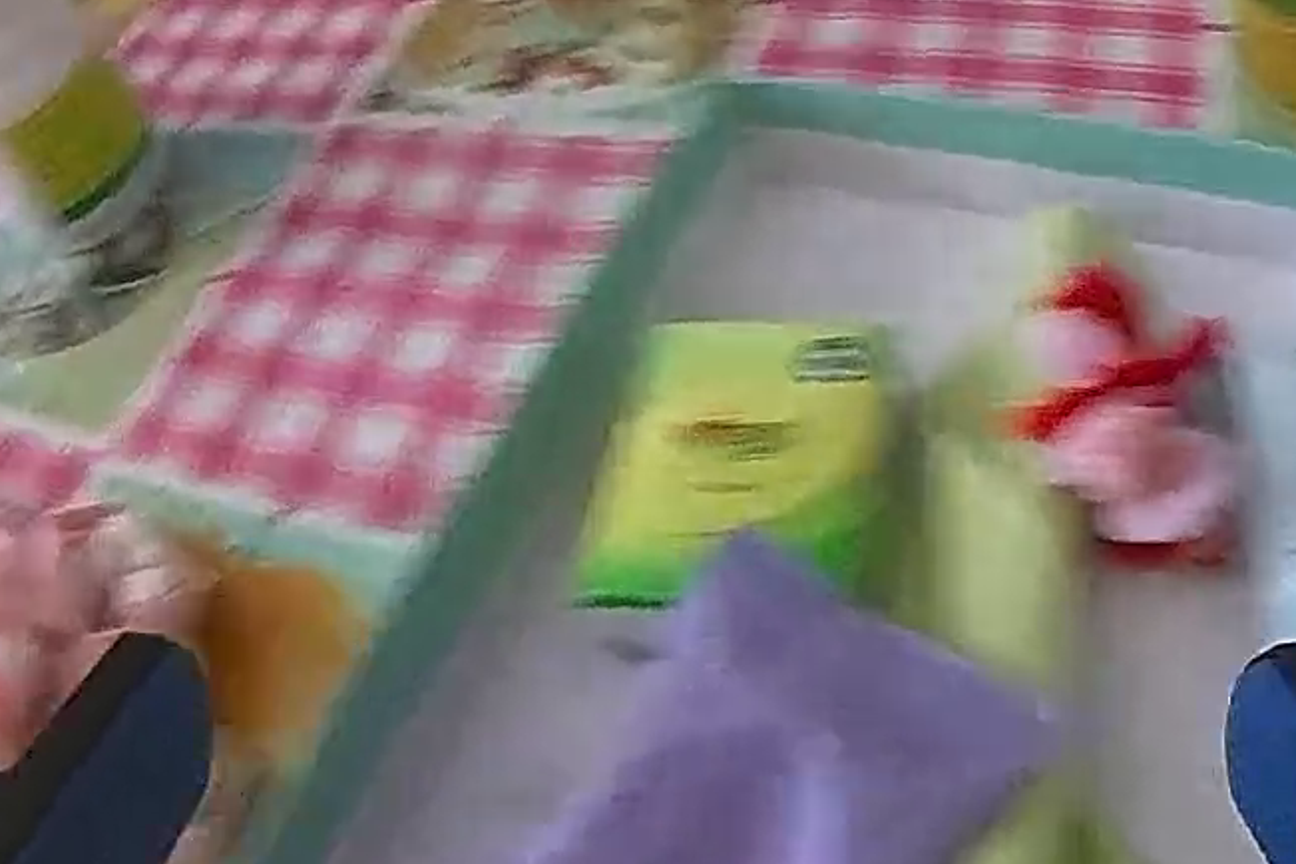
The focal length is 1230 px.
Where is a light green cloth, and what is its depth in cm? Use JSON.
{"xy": [1004, 596], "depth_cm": 18.5}
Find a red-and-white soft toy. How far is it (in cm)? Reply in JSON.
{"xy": [1123, 436], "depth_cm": 18.2}
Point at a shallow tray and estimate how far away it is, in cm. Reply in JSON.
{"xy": [669, 257], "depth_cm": 26.3}
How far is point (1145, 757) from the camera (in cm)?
17.9
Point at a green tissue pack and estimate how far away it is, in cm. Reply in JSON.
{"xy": [745, 456], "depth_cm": 20.7}
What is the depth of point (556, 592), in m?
0.223
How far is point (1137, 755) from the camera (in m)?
0.180
